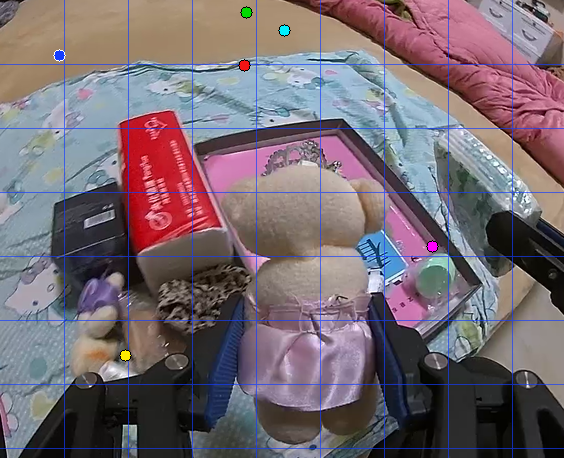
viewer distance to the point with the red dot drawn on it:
549 mm
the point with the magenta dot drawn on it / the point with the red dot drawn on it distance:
467 mm
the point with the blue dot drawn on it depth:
504 mm
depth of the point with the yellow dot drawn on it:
220 mm
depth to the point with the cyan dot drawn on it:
705 mm
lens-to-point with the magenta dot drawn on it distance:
356 mm
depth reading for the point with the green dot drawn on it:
758 mm
